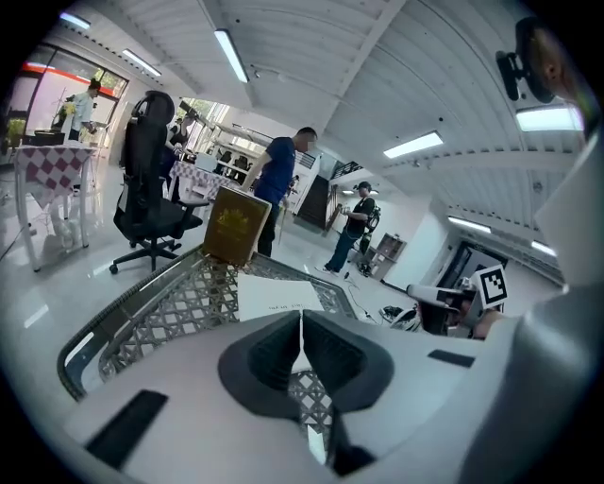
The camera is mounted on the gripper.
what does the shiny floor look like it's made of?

polished tile or coated concrete

quick check: point column 422, row 288 or point column 365, row 146 closer to cam?

point column 422, row 288

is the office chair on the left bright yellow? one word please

no

Say the depth of point column 208, row 203. Report lengths in millimeters. Number only.

895

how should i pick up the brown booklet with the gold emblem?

grip it gently by its sides and lift it straight up so it doesn't tip over or bend.

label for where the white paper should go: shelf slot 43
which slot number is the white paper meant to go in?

shelf slot 43

Which is further off, point column 422, row 166 or the spot seen at column 277, row 297?

point column 422, row 166

